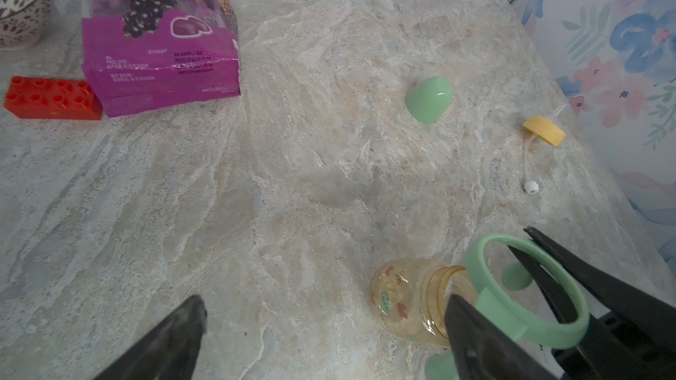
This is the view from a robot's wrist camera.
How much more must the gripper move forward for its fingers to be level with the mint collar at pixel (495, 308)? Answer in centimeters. 2.5 centimeters along the approach axis.
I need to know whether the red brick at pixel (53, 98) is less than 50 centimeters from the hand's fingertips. yes
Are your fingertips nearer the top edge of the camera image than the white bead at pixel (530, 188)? No.
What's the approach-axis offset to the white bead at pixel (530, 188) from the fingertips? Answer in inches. The white bead at pixel (530, 188): 10.6 inches.
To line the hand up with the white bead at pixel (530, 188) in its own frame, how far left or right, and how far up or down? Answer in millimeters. The gripper should go 319 millimeters right and 122 millimeters down.
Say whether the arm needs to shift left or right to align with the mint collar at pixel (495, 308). Right, I think.
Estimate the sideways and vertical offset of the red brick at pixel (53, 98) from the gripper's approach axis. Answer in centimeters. To center the red brick at pixel (53, 98) on the tool axis, the gripper moves 25.5 centimeters left and 3.3 centimeters up.
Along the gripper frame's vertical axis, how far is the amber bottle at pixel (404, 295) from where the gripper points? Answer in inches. Go 4.0 inches down.
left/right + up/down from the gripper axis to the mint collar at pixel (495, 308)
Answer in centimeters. Shift 9.2 centimeters right and 4.0 centimeters down.
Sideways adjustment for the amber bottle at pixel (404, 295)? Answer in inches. About 2.6 inches right.
